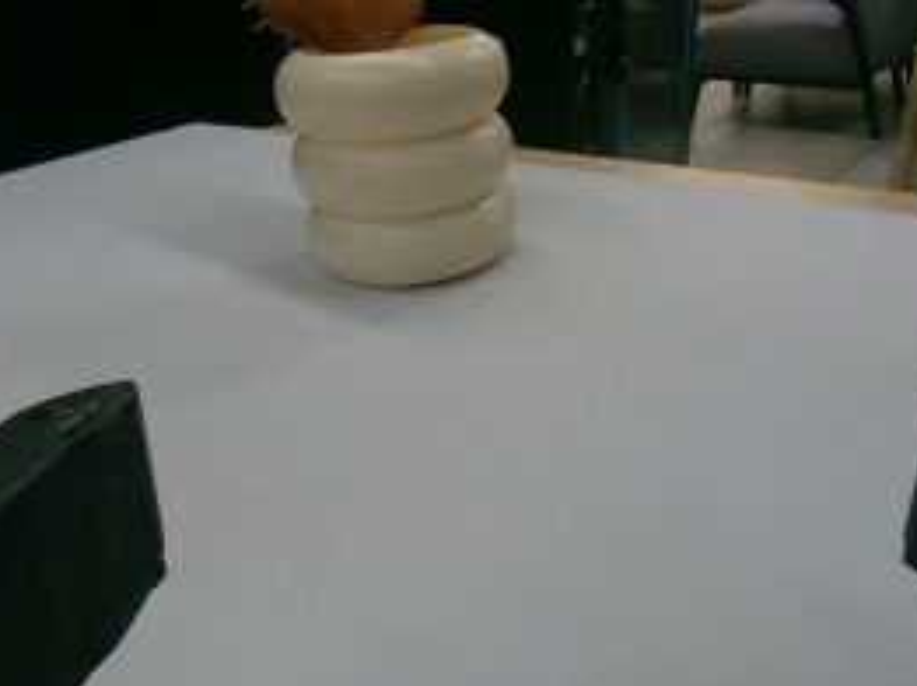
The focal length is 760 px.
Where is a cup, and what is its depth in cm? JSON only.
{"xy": [407, 159], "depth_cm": 31.7}
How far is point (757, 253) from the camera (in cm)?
35.8
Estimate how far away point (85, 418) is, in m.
0.08
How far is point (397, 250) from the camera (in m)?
0.34
